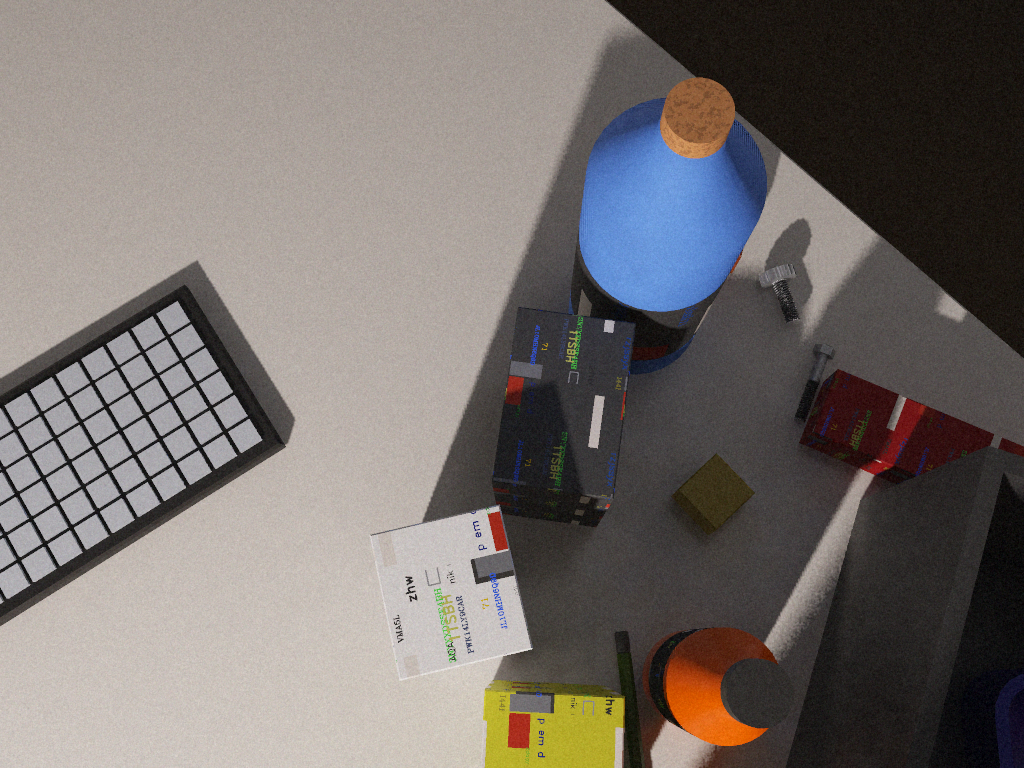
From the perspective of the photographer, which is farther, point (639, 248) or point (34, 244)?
point (34, 244)

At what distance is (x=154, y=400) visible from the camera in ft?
2.556

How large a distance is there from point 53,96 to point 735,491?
54.6 centimetres

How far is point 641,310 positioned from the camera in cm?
64.8

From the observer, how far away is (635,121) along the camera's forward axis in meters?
0.554

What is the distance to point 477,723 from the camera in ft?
2.461

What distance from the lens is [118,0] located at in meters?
0.859

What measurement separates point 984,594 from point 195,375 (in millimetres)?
529

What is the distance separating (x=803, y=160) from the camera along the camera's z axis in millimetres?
1563

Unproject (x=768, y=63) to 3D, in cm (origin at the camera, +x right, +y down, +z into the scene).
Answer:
(31.1, -38.8, 144.4)

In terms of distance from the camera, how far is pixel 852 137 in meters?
1.428

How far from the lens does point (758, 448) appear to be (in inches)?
30.92

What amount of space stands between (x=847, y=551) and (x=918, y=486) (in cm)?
12.2

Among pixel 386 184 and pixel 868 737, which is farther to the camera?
pixel 386 184

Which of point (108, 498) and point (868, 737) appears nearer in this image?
point (868, 737)

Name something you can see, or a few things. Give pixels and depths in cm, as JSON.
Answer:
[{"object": "bolt", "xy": [814, 379], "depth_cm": 78.4}, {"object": "box", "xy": [450, 592], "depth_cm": 57.8}]

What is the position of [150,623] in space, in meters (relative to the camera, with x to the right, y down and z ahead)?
(-0.232, 0.154, 0.765)

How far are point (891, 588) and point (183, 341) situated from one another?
467mm
